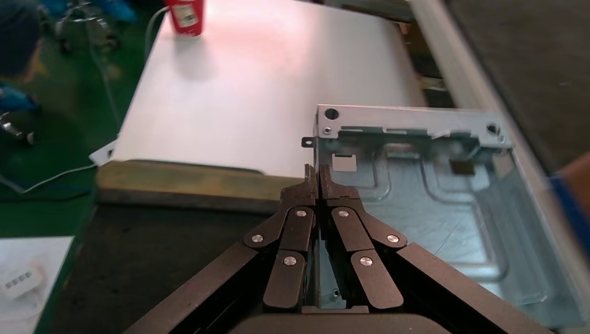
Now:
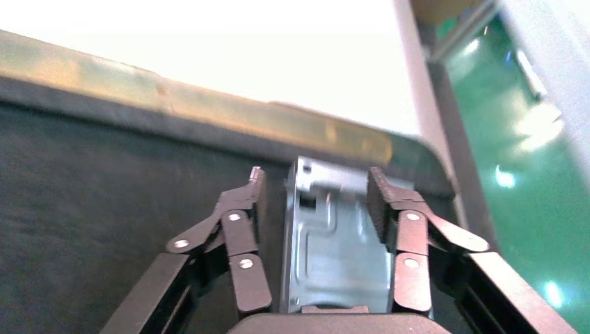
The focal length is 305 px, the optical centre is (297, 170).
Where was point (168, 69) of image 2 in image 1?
[259, 167]
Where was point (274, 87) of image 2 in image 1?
hidden
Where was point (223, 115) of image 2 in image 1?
hidden
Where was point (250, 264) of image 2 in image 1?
on the gripper
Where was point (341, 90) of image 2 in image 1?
hidden
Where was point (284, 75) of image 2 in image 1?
hidden
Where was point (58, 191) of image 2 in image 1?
hidden
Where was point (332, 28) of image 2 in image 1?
hidden
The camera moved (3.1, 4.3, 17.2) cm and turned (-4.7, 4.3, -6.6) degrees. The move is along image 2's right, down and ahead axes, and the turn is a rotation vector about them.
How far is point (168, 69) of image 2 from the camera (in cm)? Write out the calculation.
Match in image 1: (259, 167)
Lens distortion: small
Corrected for the turn = (259, 167) rotated by (4.7, -4.3, 6.6) degrees = (237, 136)
Shift in x = 237 − 168 = 69 px
Pixels from centre = 237 − 297 = -60 px
Depth = (focal length × move right − pixels from centre × move ahead) / shift = (305 × 3.1 − (-60) × 17.2) / 69 = (945.5 − (-1032)) / 69 = 1977.5 / 69 = 28.7 cm
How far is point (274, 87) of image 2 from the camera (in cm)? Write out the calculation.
Match in image 1: hidden, so can't triangulate
Depth ≈ 31.7 cm
